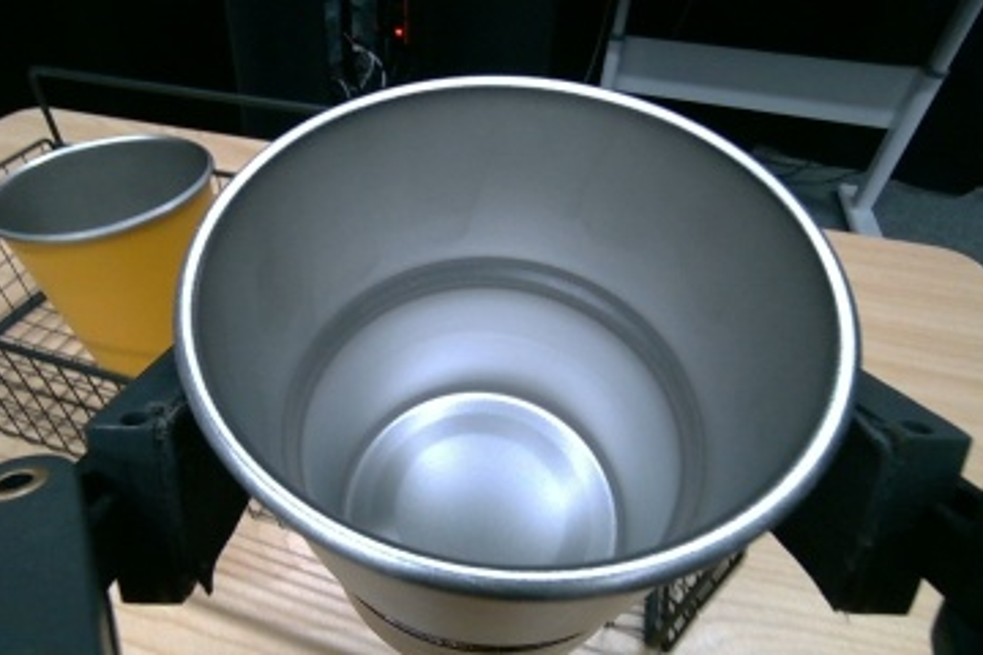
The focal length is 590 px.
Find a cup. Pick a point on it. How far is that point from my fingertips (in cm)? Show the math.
Where the fingertips would meet: pixel (485, 373), depth ≈ 11.2 cm
Cup: pixel (96, 211), depth ≈ 26.8 cm
Forward = object depth − fingertip depth = 26.8 − 11.2 = 15.6 cm
Right of the fingertips ≈ -16.4 cm
Down from the fingertips ≈ -6.2 cm
Straight-line distance = √(forward² + right² + down²) = √(15.6² + (-16.4)² + (-6.2)²) = 23.5 cm
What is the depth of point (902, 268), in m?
0.38
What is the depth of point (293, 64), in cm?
146.5
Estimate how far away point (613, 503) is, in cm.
11.4
